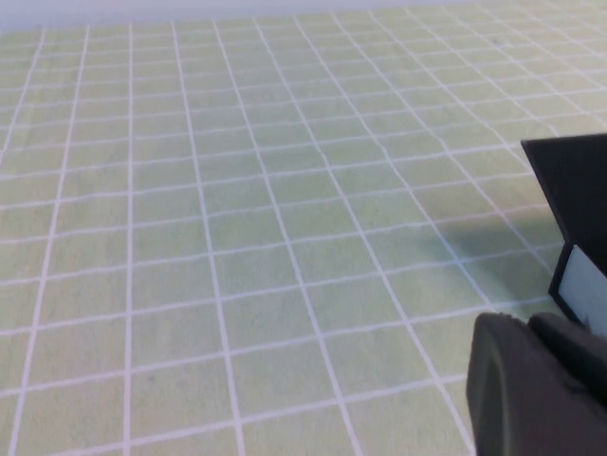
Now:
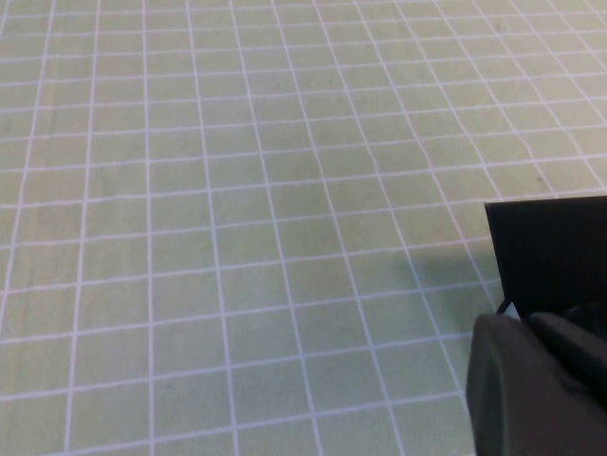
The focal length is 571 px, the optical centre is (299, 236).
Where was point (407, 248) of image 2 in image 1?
[433, 222]
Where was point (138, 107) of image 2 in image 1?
[123, 121]
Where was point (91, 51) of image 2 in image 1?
[74, 81]
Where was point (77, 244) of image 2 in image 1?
[45, 240]
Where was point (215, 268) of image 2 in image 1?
[208, 254]
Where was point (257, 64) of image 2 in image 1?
[249, 81]
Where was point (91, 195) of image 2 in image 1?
[65, 195]
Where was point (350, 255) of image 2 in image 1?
[367, 232]
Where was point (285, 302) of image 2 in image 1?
[294, 282]
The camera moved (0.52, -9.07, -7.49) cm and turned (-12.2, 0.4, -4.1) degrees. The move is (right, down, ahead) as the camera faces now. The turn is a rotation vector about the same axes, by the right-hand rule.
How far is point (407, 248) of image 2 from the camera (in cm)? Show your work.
Same point in image 1: (433, 222)
Lens distortion: small
With the camera's turn undone = (433, 222) rotated by (12.2, -0.4, 4.1) degrees = (437, 108)
Parallax in y = 108 − 248 = -140 px
Pixels from centre = 108 − 236 = -128 px
Depth = (focal length × move down − pixels from centre × move ahead) / parallax = (571 × (-9.07) − (-128) × (-7.49)) / (-140) = (-5178.97 − 958.72) / (-140) = -6137.69 / (-140) = 43.8 cm
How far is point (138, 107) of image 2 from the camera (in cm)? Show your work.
Same point in image 1: (123, 121)
Lens distortion: small
With the camera's turn undone = (123, 121) rotated by (12.2, -0.4, 4.1) degrees = (120, -27)
Parallax in y = -27 − 107 = -134 px
Pixels from centre = -27 − 236 = -263 px
Depth = (focal length × move down − pixels from centre × move ahead) / parallax = (571 × (-9.07) − (-263) × (-7.49)) / (-134) = (-5178.97 − 1969.87) / (-134) = -7148.84 / (-134) = 53.3 cm
